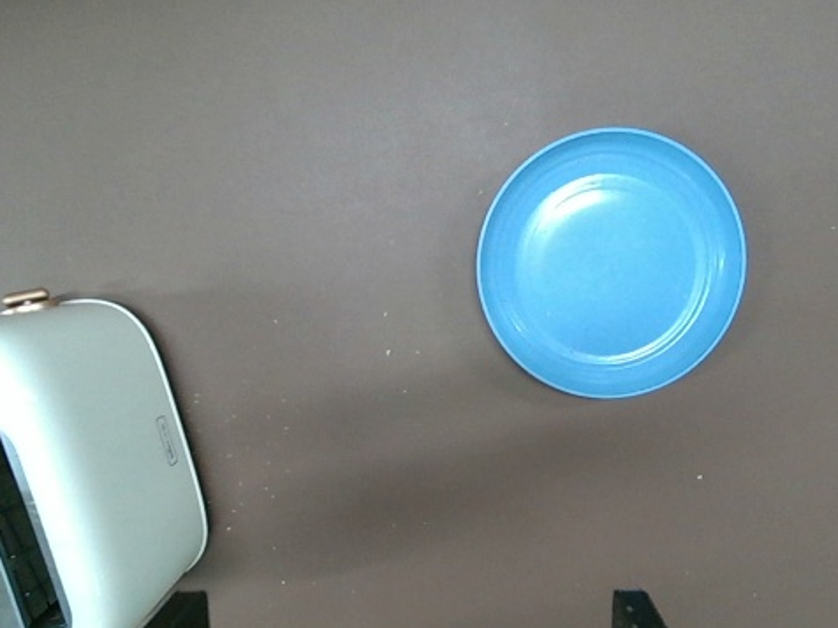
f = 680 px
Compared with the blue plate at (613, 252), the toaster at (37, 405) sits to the left in the photo.
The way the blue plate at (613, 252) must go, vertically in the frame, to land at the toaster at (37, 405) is down.
